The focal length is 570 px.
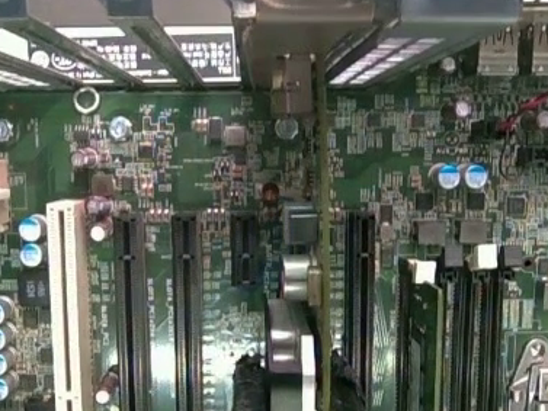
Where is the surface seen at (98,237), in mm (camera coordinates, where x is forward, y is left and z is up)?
(192, 59, -11)

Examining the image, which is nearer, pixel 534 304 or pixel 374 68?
pixel 374 68

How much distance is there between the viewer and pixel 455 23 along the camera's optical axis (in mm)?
95

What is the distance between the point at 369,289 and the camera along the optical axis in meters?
0.204

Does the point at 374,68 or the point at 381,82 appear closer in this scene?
the point at 374,68

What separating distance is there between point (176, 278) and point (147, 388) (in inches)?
1.67

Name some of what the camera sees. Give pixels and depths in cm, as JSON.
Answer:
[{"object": "gpu", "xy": [292, 356], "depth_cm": 13.2}, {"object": "motherboard", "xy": [179, 169], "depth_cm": 20.1}]

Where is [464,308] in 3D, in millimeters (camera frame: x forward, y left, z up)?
(206, -68, -37)

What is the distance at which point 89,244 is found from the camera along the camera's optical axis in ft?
0.657

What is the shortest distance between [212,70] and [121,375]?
11.4 centimetres

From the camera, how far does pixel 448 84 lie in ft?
0.658

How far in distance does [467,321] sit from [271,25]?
0.150 meters

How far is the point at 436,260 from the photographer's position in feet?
0.641

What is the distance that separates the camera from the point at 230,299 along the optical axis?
207 mm

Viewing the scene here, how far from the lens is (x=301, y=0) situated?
9.3cm

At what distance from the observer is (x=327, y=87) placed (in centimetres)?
19.8

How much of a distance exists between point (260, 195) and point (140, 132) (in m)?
0.048
